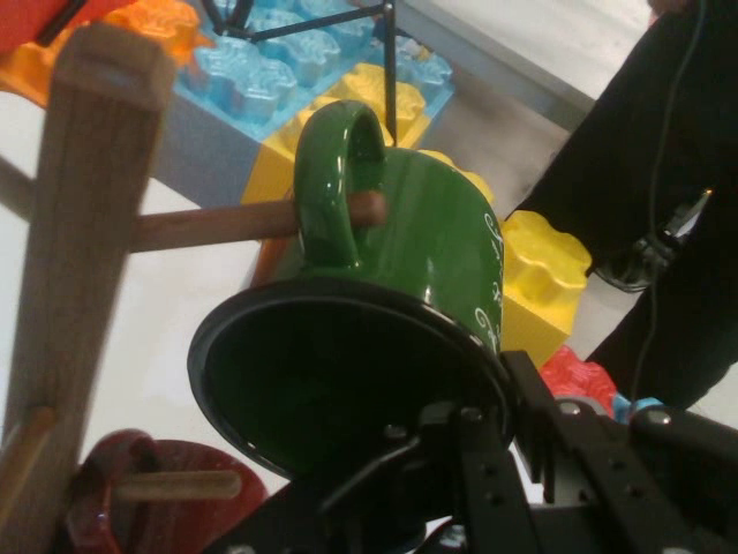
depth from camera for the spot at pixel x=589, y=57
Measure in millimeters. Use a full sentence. Seen from the camera, the spot at pixel x=589, y=57 lies at a depth of 1272 millimeters.
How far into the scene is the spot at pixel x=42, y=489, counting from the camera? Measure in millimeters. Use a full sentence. The spot at pixel x=42, y=489 lies at roughly 235 millimeters from the camera.
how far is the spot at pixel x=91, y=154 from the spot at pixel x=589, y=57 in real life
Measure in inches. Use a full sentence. Taking depth into account, the spot at pixel x=589, y=57 and the spot at pixel x=91, y=154 are 49.9 inches apart.
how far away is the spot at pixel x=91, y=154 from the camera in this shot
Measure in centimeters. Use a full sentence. The estimated depth of the spot at pixel x=91, y=154 from the camera is 14.9 centimeters.
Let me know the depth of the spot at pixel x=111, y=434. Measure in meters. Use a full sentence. The distance between the lens and the spot at pixel x=111, y=434 is 0.267 meters.
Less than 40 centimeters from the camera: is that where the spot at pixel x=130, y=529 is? yes
